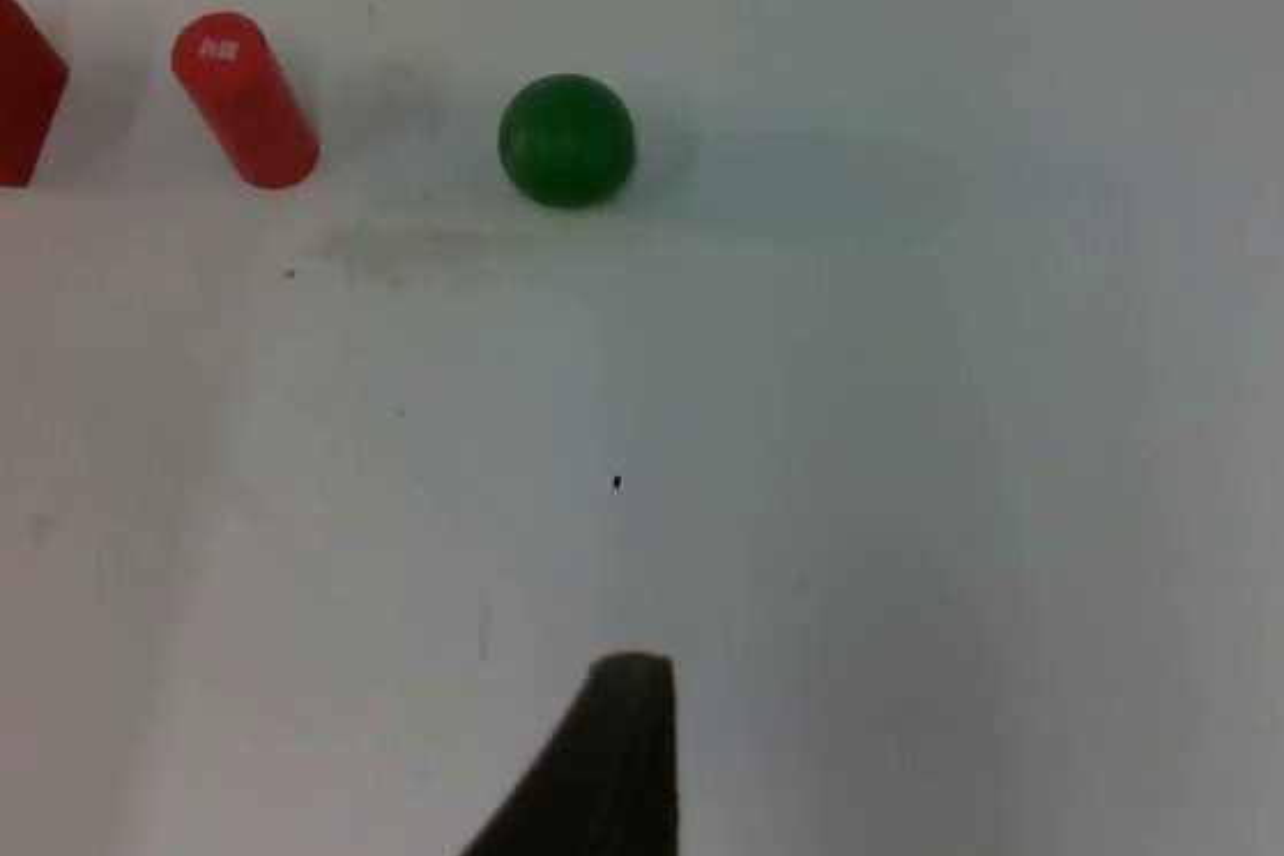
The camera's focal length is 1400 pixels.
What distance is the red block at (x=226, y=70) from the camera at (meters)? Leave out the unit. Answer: 0.419
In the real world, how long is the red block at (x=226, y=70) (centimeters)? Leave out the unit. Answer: 6.3
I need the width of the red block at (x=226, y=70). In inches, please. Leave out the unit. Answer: 1.1
